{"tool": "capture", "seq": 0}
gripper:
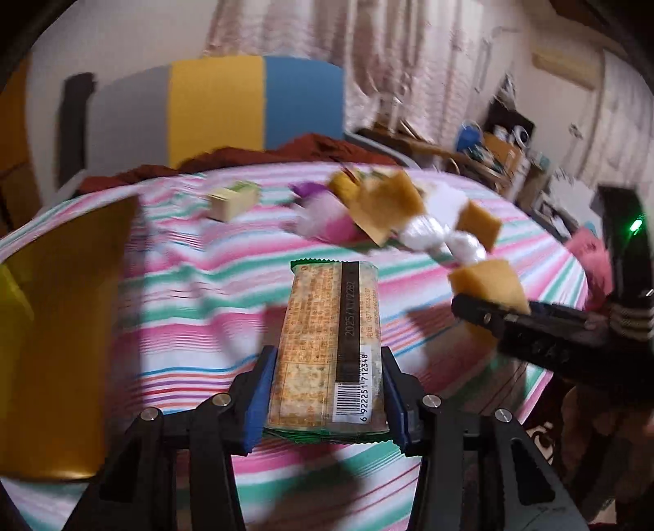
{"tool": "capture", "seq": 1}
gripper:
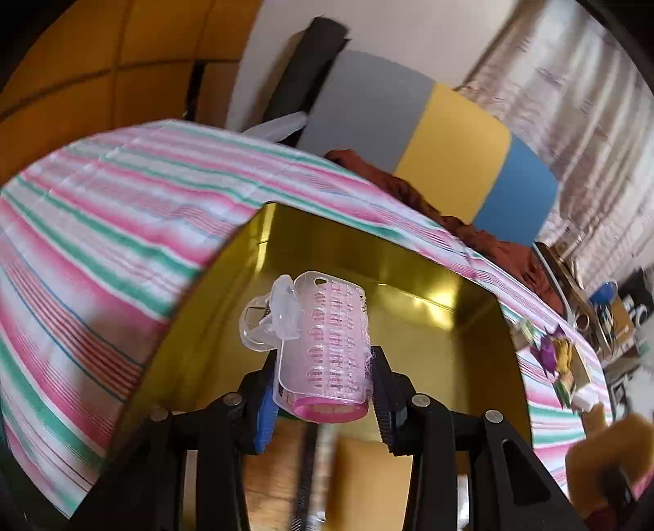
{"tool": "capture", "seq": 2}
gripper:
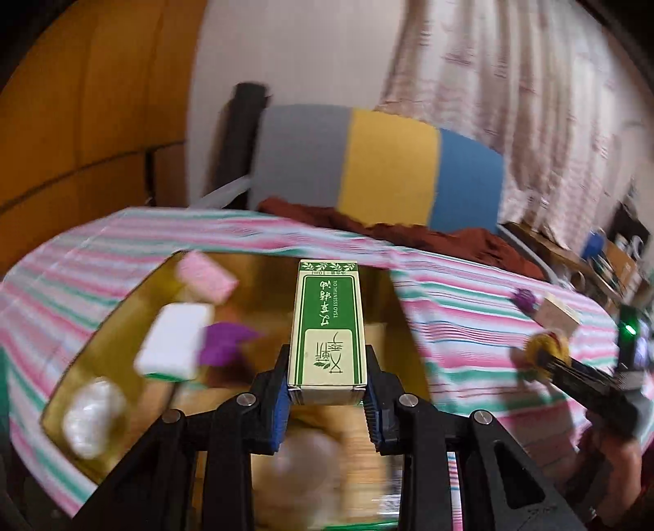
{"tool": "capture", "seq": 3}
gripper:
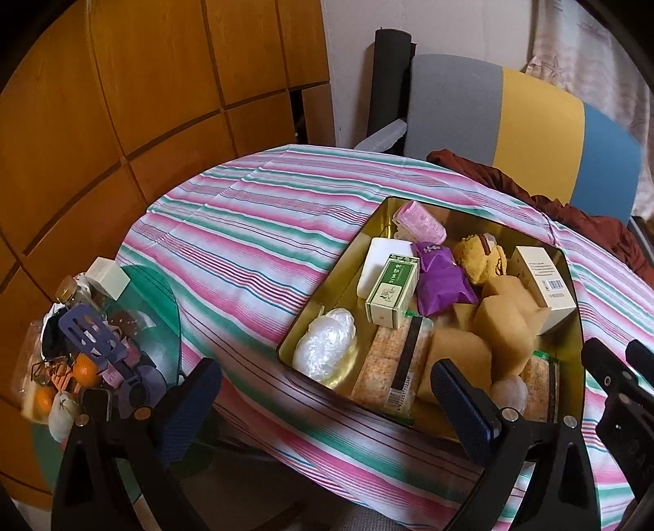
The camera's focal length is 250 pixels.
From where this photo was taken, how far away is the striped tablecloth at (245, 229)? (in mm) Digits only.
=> 395
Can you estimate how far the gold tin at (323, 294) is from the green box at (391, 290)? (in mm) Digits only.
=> 64
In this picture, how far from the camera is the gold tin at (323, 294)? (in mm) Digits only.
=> 240
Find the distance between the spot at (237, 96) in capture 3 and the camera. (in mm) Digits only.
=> 663
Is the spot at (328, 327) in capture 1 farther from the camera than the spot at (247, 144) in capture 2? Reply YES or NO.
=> NO
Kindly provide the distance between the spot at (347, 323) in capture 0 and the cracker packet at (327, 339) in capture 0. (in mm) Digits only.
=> 13
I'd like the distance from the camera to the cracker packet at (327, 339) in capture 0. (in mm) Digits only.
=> 111
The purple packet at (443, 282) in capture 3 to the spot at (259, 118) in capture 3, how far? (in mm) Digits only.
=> 939
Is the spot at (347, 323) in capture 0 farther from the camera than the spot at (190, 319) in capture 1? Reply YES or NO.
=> NO
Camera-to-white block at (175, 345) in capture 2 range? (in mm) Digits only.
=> 194
